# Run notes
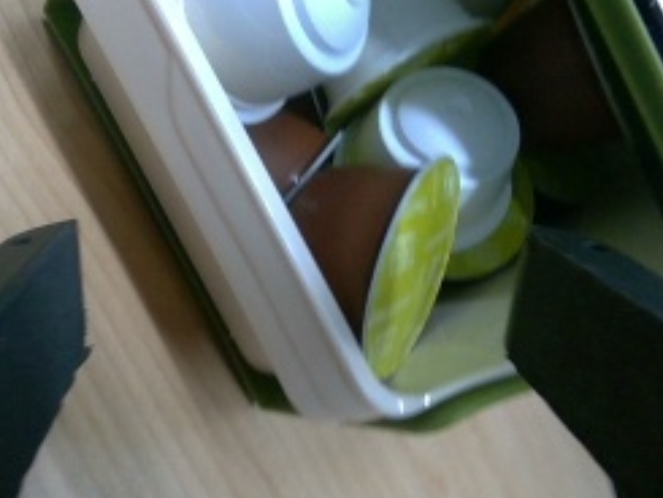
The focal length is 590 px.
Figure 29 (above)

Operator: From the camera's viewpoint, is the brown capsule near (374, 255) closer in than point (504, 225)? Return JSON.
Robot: {"answer": true}
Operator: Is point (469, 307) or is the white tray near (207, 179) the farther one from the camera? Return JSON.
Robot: {"answer": "point (469, 307)"}
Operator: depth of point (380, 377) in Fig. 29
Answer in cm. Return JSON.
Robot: {"answer_cm": 13}
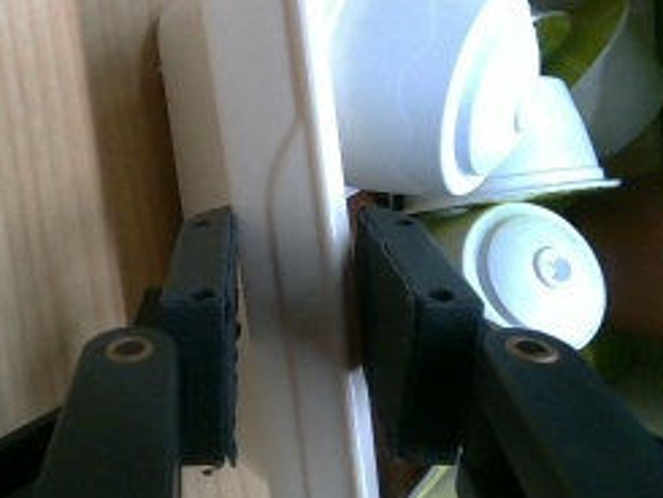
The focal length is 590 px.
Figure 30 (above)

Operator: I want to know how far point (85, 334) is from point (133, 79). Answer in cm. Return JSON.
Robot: {"answer_cm": 6}
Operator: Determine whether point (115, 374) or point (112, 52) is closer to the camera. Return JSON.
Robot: {"answer": "point (115, 374)"}
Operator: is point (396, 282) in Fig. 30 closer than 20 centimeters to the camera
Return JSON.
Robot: {"answer": true}
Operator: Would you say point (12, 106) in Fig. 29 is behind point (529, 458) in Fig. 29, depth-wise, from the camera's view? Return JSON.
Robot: {"answer": false}
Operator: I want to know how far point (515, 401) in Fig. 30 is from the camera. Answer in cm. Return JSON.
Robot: {"answer_cm": 6}
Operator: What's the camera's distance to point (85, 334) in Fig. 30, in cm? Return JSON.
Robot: {"answer_cm": 12}
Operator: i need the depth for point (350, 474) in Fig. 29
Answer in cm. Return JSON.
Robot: {"answer_cm": 22}
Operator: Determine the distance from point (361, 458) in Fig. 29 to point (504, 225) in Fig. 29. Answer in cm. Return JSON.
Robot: {"answer_cm": 11}
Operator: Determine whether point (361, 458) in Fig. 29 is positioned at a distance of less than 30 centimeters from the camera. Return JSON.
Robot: {"answer": true}
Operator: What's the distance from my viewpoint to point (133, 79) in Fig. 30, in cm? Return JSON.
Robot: {"answer_cm": 14}
